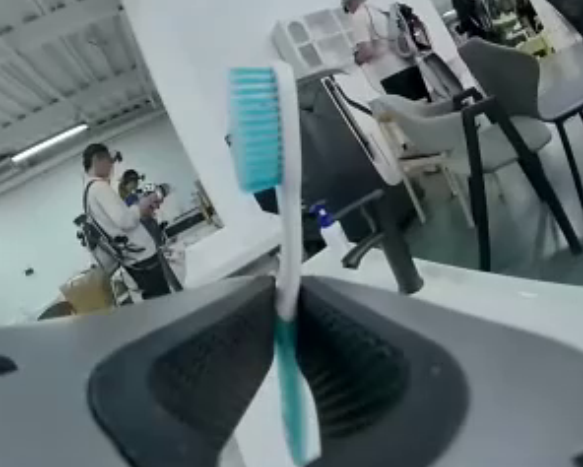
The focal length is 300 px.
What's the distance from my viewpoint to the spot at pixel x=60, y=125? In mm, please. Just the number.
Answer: 3177
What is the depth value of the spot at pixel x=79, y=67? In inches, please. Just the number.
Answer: 100.1
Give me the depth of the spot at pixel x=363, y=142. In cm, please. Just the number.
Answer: 156.8
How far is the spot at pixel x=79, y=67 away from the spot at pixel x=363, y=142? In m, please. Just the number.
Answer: 3.226
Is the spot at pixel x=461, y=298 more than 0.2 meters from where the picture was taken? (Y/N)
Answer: Y
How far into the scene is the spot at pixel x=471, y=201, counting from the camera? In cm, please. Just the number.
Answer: 130.5
